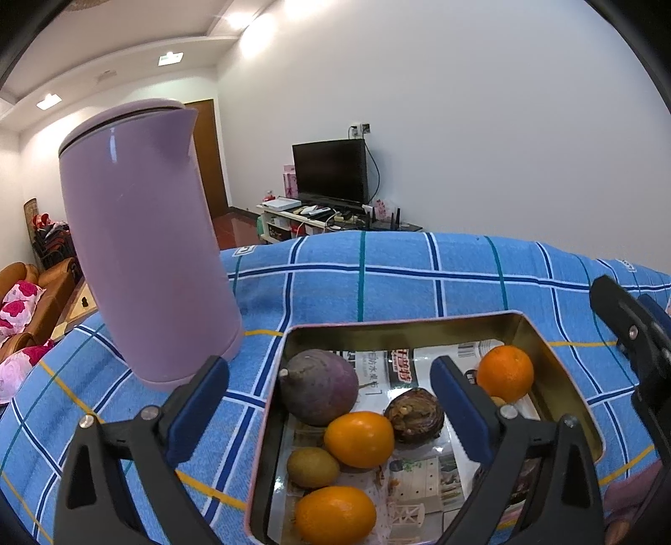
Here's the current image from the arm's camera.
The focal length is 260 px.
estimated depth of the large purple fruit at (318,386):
14 centimetres
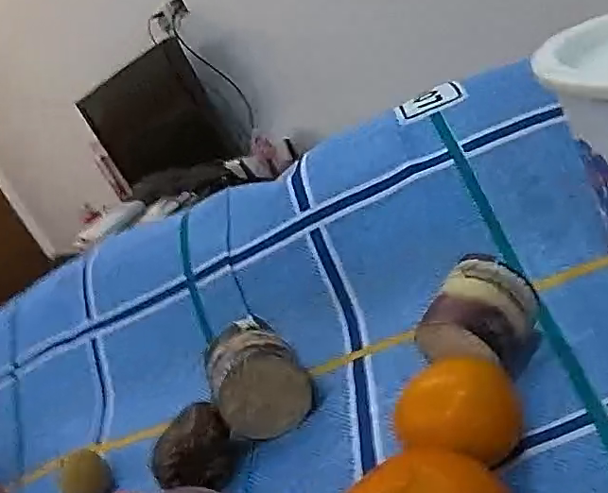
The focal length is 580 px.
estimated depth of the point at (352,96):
150 centimetres
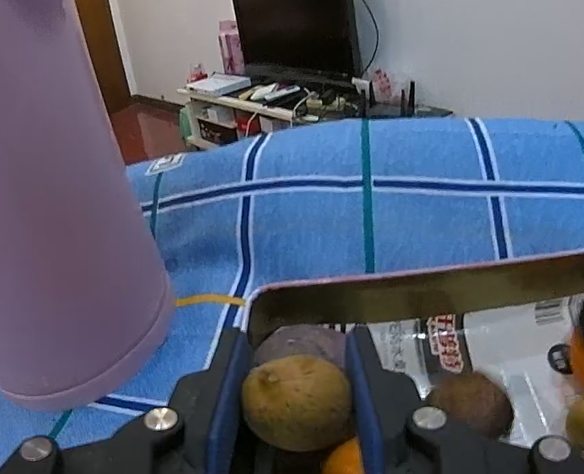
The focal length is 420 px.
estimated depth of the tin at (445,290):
18 centimetres
